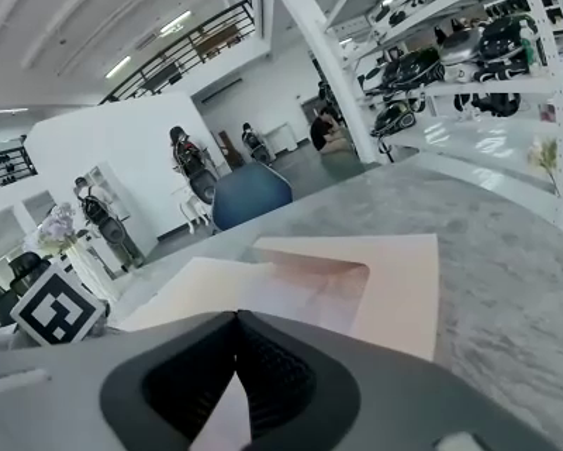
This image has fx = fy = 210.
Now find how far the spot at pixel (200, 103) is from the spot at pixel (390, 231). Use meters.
5.68
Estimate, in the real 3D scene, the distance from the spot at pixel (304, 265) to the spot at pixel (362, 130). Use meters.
2.42
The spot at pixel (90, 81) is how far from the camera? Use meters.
4.73
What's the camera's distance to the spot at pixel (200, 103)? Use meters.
4.59
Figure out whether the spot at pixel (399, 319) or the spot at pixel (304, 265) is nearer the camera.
spot at pixel (399, 319)
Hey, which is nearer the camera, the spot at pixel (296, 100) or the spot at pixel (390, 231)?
spot at pixel (390, 231)
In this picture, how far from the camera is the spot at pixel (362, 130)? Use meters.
2.25
